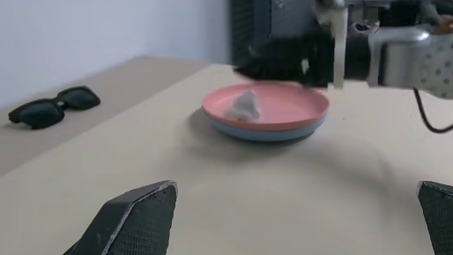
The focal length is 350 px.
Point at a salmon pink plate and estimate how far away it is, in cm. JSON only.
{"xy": [287, 107], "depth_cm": 56.7}
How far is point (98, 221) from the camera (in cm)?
7.1
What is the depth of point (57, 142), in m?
0.477
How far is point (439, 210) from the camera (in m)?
0.092
